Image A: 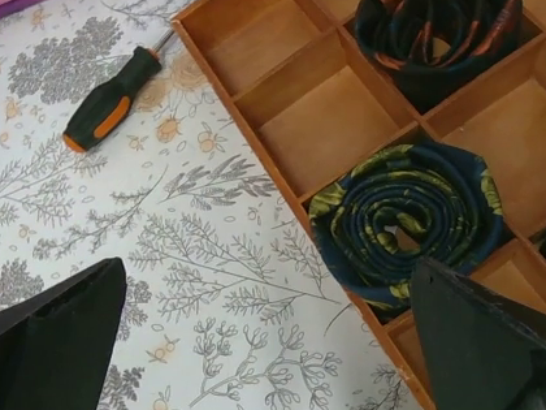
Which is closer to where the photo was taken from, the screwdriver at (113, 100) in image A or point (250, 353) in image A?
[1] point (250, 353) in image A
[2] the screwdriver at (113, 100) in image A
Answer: 1
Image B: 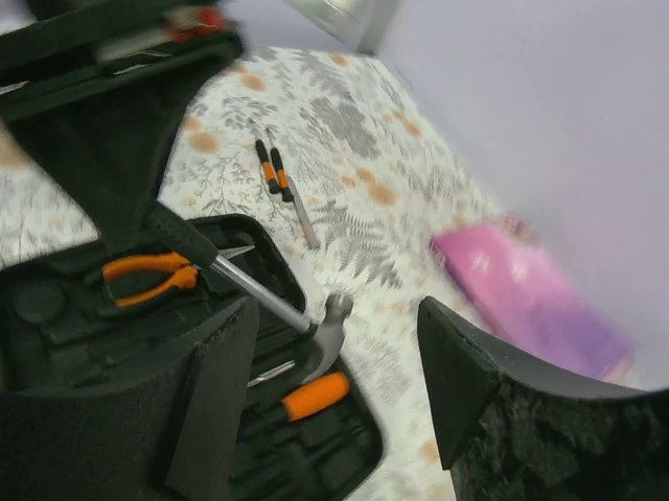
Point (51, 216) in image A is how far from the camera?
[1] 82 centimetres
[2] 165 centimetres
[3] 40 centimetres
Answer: 3
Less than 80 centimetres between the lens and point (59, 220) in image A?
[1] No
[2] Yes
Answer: 2
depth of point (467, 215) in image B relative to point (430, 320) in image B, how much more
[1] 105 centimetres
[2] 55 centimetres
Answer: 2
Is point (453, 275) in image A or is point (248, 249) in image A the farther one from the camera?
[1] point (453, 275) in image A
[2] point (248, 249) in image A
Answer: 2
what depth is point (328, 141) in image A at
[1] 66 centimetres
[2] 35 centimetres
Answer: 2
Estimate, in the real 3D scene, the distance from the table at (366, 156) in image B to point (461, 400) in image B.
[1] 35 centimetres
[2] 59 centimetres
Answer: 2
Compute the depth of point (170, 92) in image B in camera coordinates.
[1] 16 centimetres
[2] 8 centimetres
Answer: 1
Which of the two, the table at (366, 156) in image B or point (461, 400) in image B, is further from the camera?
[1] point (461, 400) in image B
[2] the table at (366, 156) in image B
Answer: 2
